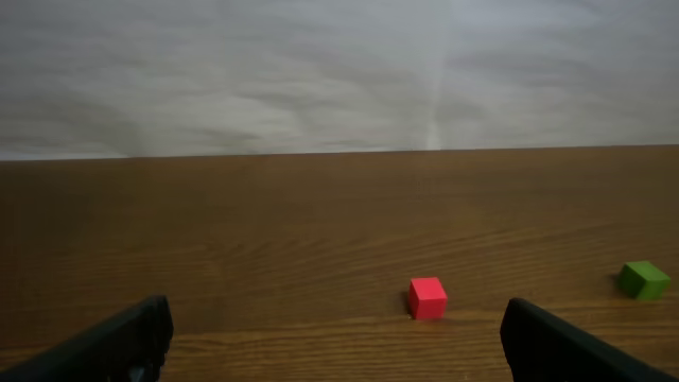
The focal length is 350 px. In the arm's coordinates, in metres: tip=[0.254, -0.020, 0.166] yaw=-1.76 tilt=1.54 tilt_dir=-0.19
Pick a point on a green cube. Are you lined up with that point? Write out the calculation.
Green cube: at (642, 279)
Going straight down, the gripper lands: below the image
Offset right in the image ≈ 0.295 m
Offset up in the image ≈ 0.206 m
Image right, in the arm's axes = (cos(yaw), sin(yaw)) = (cos(-1.76), sin(-1.76)) = (-0.188, -0.982)
Image up, in the arm's axes = (-sin(yaw), cos(yaw)) = (0.982, -0.188)
Move = offset right * image right + offset up * image up = 0.295 * (-0.188, -0.982) + 0.206 * (0.982, -0.188) = (0.147, -0.328) m
New position = tip + move = (0.254, -0.020) + (0.147, -0.328) = (0.401, -0.348) m
Length of the move = sqrt(0.147^2 + (-0.328)^2) = 0.359 m
Lined up (within 0.02 m)? 0.359 >= 0.02, so no
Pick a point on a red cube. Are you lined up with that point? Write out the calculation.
Red cube: at (428, 298)
Going straight down, the gripper lands: below the image
Offset right in the image ≈ 0.077 m
Offset up in the image ≈ 0.159 m
Image right, in the arm's axes = (cos(yaw), sin(yaw)) = (cos(-1.76), sin(-1.76)) = (-0.188, -0.982)
Image up, in the arm's axes = (-sin(yaw), cos(yaw)) = (0.982, -0.188)
Move = offset right * image right + offset up * image up = 0.077 * (-0.188, -0.982) + 0.159 * (0.982, -0.188) = (0.142, -0.106) m
New position = tip + move = (0.254, -0.020) + (0.142, -0.106) = (0.396, -0.126) m
Length of the move = sqrt(0.142^2 + (-0.106)^2) = 0.177 m
Lined up (within 0.02 m)? 0.177 >= 0.02, so no
